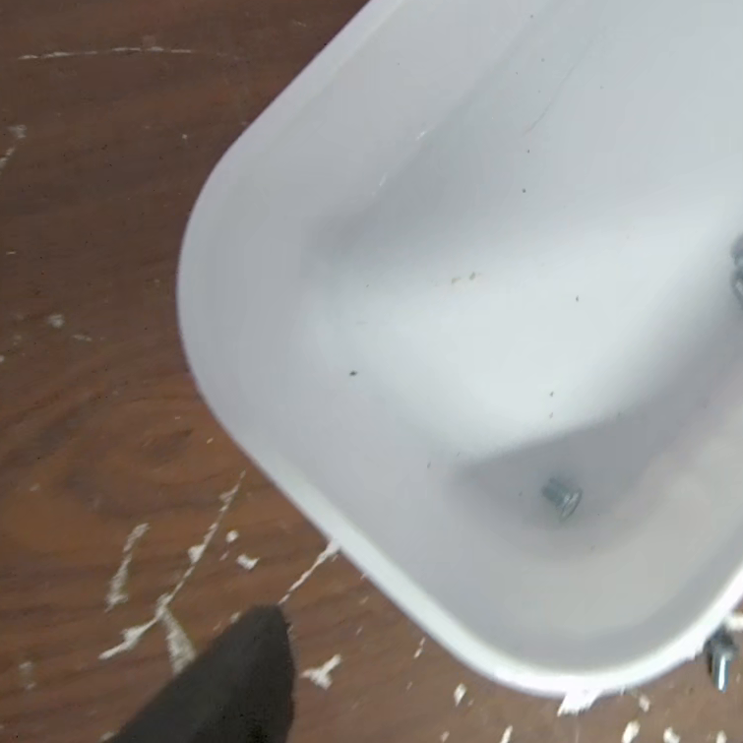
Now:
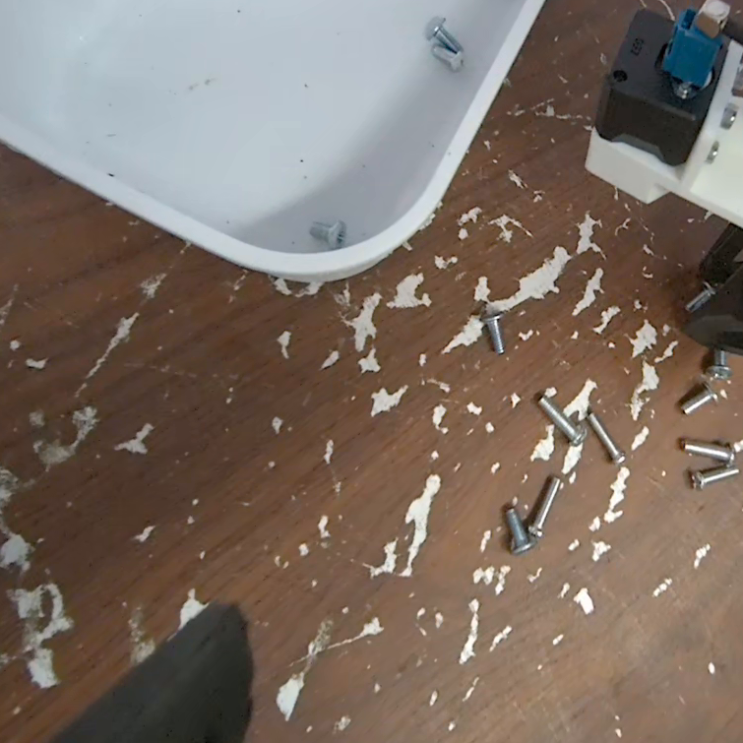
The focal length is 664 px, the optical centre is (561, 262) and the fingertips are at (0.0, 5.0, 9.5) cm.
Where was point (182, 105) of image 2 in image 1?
[441, 300]
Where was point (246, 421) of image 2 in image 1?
[430, 681]
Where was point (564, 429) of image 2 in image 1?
out of view
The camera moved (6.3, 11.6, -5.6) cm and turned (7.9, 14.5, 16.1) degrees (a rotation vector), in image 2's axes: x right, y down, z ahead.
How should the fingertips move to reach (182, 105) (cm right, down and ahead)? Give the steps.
Same point in image 1: (441, 300)
Lens distortion: small
With the camera's turn undone = (441, 300) rotated by (-7.9, -14.5, -16.1) degrees = (283, 460)
Disparity in y = 460 - 105 = 355 px
Pixels from centre = 460 - 262 = 198 px
Depth = (focal length * move down - pixels from centre * move ahead) / disparity = (664 * 11.6 - 198 * (-5.6)) / 355 = (7702.4 - (-1108.8)) / 355 = 8811.2 / 355 = 24.8 cm
Right of the camera ≈ -14.2 cm
Down from the camera ≈ -5.5 cm
Offset = (right, down, depth) - fingertips = (-14.2, -5.5, 24.8) - (0.0, 5.0, 9.5) = (-14.2, -10.5, 15.3) cm
Is that point where the fingertips would close? no
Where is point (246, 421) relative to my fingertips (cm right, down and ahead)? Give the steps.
Same point in image 1: (430, 681)
Lens distortion: small
With the camera's turn undone = (430, 681) rotated by (-7.9, -14.5, -16.1) degrees = (382, 907)
Disparity in y = 907 - 421 = 486 px
Pixels from centre = 907 - 262 = 645 px
Depth = (focal length * move down - pixels from centre * move ahead) / disparity = (664 * 11.6 - 645 * (-5.6)) / 486 = (7702.4 - (-3612)) / 486 = 11314.4 / 486 = 23.3 cm
Right of the camera ≈ -11.1 cm
Down from the camera ≈ 5.2 cm
Offset = (right, down, depth) - fingertips = (-11.1, 5.2, 23.3) - (0.0, 5.0, 9.5) = (-11.1, 0.2, 13.8) cm
Is that point where the fingertips would close? no
